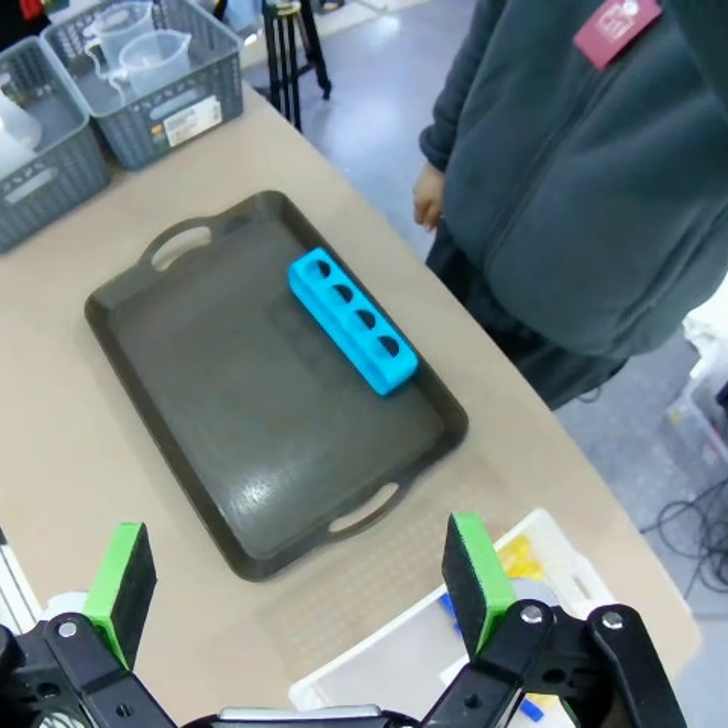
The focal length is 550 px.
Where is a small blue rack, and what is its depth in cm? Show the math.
Position in the image: (325, 288)
Edges: (300, 258), (404, 381)
Size in pixels = √((404 − 300)² + (381 − 258)²) = 161 px
Real size ≈ 17.4 cm
Depth = focal length × real size ÷ size in pixels = 550 × 17.4 ÷ 161 = 59.4 cm
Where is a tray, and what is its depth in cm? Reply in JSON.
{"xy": [278, 440], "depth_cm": 58.1}
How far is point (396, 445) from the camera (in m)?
0.571
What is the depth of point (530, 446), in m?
0.563
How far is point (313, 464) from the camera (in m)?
0.570
